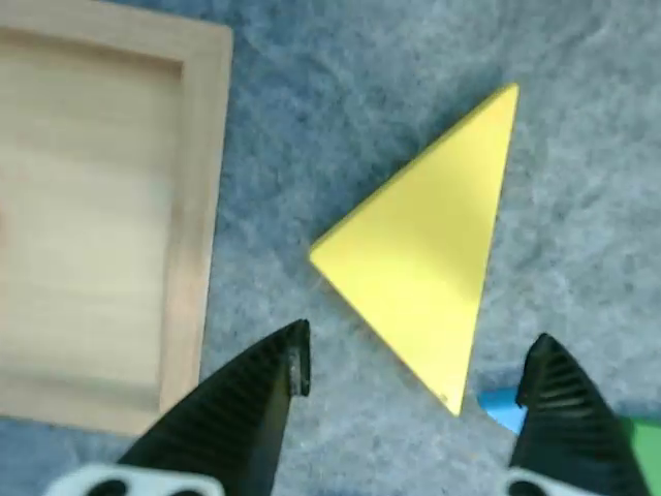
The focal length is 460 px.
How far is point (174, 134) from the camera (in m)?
0.124
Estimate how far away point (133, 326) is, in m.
0.141
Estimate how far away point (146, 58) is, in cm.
11.5
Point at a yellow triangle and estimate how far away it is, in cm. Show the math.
Pixel: (426, 264)
Opposite edges: (339, 223), (490, 250)
Size in pixels = sqrt((490 - 339)**2 + (250 - 223)**2) = 153 px
Real size ~ 4.2 cm
Distance = focal length * real size / size in pixels = 460 * 4.2 / 153 = 12.6 cm
